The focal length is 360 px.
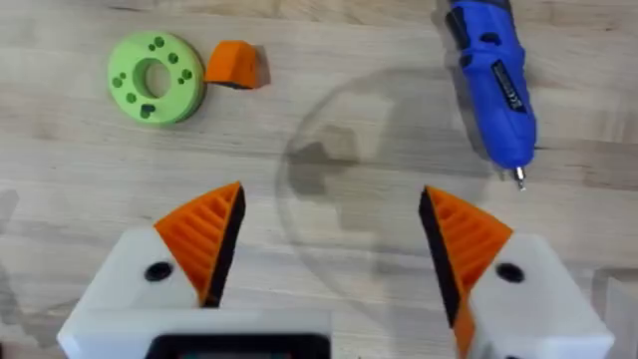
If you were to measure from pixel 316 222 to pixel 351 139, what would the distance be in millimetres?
95

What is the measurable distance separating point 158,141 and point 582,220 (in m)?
0.442

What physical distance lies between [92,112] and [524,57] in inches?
16.58

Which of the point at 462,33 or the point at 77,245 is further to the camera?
the point at 77,245

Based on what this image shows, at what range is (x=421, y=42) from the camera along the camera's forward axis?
0.349m

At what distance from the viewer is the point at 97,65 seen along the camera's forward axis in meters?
0.369

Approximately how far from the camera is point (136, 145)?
38.1 cm

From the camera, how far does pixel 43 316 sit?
0.423 meters

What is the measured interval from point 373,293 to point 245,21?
309mm

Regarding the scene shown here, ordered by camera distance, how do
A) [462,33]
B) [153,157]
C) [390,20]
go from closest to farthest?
[462,33]
[390,20]
[153,157]

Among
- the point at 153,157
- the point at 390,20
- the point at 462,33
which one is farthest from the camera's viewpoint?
the point at 153,157

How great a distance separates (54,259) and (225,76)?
1.032 feet

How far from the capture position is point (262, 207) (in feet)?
1.263

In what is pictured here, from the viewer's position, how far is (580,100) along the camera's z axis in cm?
35.0

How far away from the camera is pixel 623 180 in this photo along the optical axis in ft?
1.180

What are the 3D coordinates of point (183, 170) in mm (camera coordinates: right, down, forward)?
(-146, -4, 383)

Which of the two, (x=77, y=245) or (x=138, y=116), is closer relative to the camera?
(x=138, y=116)

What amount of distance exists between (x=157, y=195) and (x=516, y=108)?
0.361 metres

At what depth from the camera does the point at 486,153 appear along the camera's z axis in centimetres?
36.2

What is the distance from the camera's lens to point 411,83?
1.167 ft

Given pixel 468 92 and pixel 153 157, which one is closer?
pixel 468 92

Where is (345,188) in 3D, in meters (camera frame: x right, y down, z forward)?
(0.023, 0.016, 0.377)

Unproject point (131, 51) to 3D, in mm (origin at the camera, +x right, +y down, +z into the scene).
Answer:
(-182, -116, 344)
